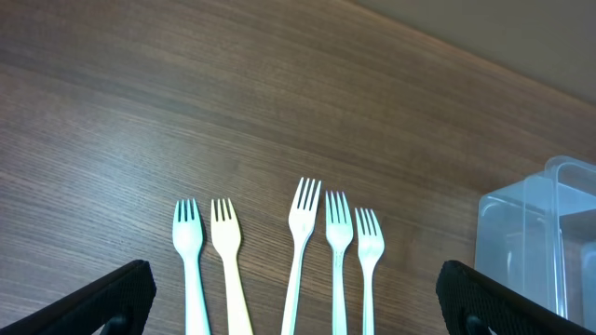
Does the container seen at (536, 214) appear on the left or right relative to the tool tip? Format: JSON
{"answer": "right"}
my fingertips and the white fork seen at (304, 204), less than 17 cm apart? Format: JSON
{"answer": false}
If I'm looking through this camera, how far away is the container seen at (536, 214) in cm? Format: JSON
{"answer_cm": 27}
